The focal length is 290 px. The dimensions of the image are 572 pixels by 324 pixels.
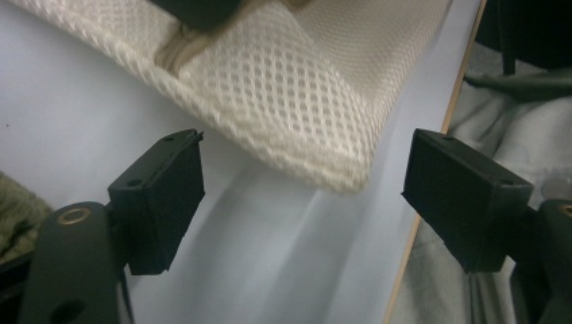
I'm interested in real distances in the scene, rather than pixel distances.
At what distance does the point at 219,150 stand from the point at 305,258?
2.26 inches

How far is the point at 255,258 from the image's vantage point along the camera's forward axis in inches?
4.36

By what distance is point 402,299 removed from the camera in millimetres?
189

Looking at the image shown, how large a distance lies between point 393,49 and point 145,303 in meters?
0.177

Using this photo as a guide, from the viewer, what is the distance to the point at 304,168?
0.089 m

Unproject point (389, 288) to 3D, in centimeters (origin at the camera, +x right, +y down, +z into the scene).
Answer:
(4.3, 5.3, 12.1)

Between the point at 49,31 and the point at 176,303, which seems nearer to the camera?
the point at 176,303

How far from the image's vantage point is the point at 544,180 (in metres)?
0.184

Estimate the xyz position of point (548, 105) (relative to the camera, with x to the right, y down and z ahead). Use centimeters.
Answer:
(21.4, -4.5, 23.5)

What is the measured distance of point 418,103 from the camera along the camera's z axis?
17.1 cm

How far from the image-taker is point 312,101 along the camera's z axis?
9.0cm

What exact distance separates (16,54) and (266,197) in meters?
0.124

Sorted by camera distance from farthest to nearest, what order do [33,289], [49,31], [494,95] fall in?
[494,95] → [49,31] → [33,289]

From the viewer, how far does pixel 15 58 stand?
0.124 m

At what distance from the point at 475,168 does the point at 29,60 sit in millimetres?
171

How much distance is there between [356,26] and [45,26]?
16.1cm

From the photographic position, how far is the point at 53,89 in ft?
0.398

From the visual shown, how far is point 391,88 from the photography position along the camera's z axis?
16.1 cm

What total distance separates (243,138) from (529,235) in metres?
0.074

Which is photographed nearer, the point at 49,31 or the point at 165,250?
the point at 165,250

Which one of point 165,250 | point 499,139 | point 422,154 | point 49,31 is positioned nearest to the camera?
point 165,250

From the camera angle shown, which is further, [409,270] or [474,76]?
[474,76]

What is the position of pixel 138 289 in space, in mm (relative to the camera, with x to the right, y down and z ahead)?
(-49, 43, 97)
